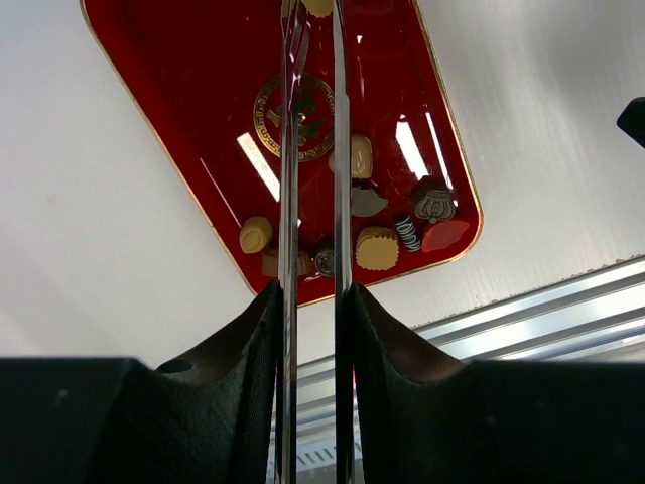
(1) Does the gap between the lens and the surface at <173, 341> exceed 70 centimetres? (Y/N)
Solution: N
(2) How long would a straight line from the surface at <381, 183> to the surface at <360, 251> be?
Solution: Straight line: 4.7 centimetres.
(3) Compute the depth of the surface at <173, 257> in camera coordinates.
Solution: The depth is 31.0 centimetres.
(4) How much more depth does the surface at <381, 183> have than the surface at <236, 464>?
Solution: The surface at <381, 183> sits 18.8 centimetres further back.
(5) please estimate depth for the surface at <446, 66>
Solution: 22.2 centimetres.
